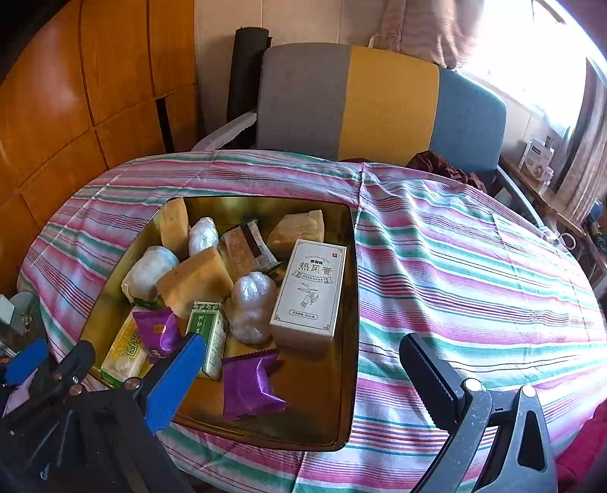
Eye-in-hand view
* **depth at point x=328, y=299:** 7.5 inches
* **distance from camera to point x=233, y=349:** 8.4 inches
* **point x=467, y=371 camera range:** 7.7 inches
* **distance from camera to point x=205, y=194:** 15.6 inches
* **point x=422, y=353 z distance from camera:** 3.4 inches
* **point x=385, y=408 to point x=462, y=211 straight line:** 16.8 inches
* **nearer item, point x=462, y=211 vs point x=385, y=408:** point x=385, y=408
